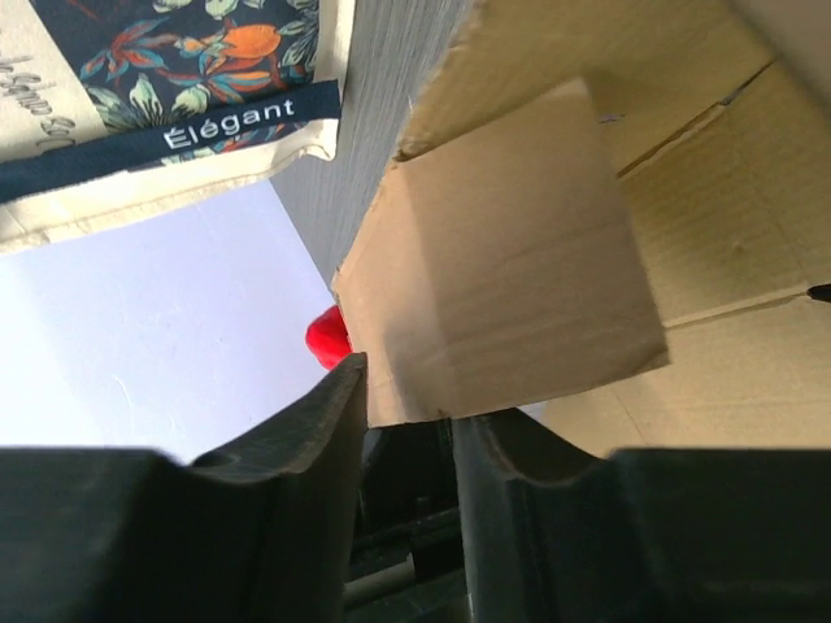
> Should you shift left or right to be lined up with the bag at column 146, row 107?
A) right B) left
B)
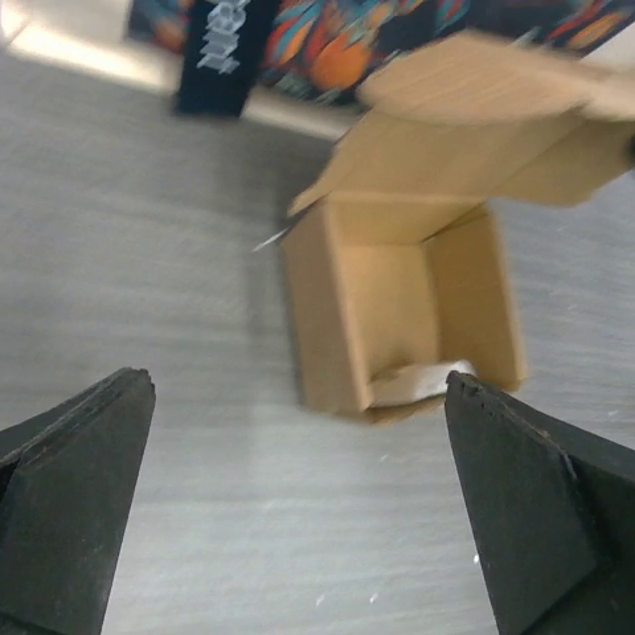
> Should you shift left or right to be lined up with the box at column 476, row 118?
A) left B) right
B)
